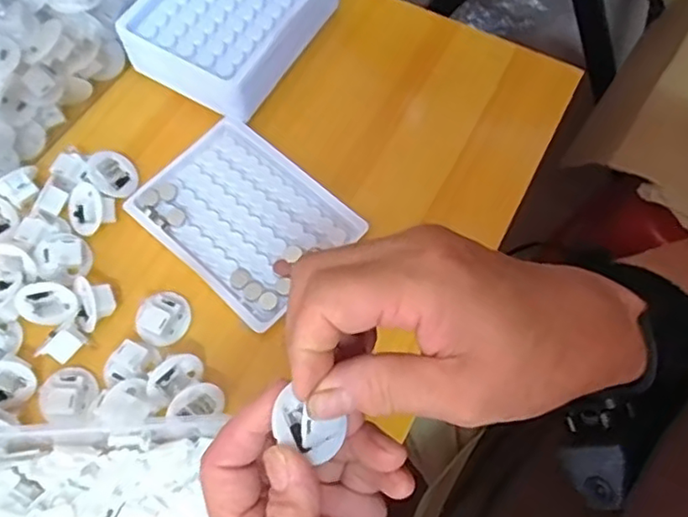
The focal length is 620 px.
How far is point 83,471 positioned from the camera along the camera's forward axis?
324 mm

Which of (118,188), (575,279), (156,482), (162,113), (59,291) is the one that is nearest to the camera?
(575,279)

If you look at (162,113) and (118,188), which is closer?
(118,188)

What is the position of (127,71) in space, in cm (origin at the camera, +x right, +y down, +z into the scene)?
(-15.7, -13.5, 44.8)

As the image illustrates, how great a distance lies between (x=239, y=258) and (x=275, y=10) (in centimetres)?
17.2

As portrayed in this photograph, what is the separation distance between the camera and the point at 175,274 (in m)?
0.383

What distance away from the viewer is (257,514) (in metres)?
0.238

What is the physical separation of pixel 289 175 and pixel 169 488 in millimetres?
203

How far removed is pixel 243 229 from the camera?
39.5cm

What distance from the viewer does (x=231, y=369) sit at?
1.184 feet

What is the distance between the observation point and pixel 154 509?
1.026 feet

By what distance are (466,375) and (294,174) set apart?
22.9cm

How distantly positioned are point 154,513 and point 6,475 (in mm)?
77

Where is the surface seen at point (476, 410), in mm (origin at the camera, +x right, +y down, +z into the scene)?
(46, 53, 217)

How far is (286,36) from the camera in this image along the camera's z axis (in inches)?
16.55

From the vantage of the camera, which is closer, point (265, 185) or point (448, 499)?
point (448, 499)

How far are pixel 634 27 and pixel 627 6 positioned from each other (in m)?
0.043

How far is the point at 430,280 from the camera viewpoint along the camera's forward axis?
0.209m

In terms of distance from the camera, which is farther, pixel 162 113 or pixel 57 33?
pixel 162 113

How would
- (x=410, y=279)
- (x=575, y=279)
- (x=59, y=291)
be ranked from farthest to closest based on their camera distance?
(x=59, y=291), (x=575, y=279), (x=410, y=279)

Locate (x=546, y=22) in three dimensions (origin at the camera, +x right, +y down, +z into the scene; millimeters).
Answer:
(358, -417, 1096)

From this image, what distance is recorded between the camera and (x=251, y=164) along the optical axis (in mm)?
415

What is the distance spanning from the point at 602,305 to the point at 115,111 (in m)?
0.362
